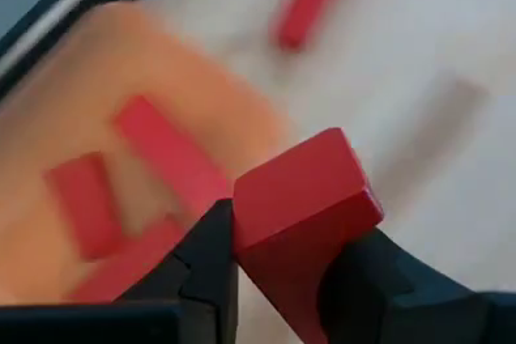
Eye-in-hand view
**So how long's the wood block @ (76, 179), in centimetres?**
around 6.1 centimeters

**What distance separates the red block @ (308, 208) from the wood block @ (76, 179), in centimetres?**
around 20.2 centimeters

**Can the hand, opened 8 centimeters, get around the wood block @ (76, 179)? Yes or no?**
yes

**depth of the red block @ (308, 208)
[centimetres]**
around 8.5 centimeters

